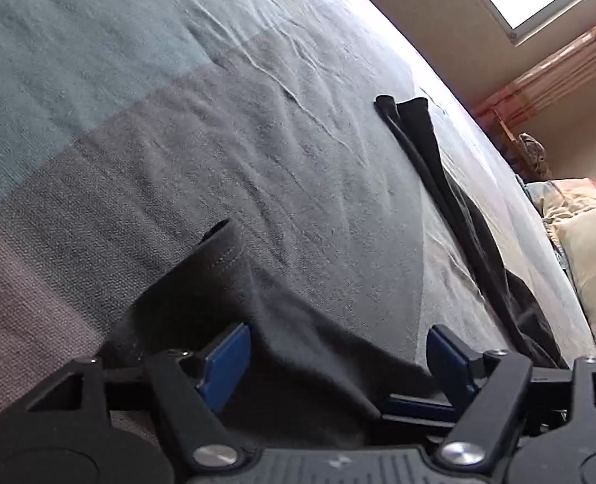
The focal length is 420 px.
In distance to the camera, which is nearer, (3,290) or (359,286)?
(3,290)

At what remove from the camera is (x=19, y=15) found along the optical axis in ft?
0.563

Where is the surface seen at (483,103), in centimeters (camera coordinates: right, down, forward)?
(114.7, -87.1, 235.9)

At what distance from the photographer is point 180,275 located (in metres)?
0.165

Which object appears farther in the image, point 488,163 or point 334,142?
point 488,163

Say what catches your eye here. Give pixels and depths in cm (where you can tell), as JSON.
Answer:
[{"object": "bed", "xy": [129, 89], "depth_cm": 21.3}, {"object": "stitched hem", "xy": [223, 247]}]

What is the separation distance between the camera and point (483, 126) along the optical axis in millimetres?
2363

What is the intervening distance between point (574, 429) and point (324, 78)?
437 mm

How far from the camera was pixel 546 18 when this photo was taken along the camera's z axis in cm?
206.0

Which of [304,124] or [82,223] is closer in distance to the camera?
[82,223]

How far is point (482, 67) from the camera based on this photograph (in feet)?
7.539

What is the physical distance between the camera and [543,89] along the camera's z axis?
2.149 m

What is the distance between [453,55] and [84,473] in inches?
106.97

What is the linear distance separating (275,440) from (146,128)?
0.165 metres

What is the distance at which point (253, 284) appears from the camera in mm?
200

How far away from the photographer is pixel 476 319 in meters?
0.396

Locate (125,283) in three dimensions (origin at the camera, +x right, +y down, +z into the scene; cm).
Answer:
(-7.0, 1.7, 16.0)

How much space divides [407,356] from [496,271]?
0.265 meters
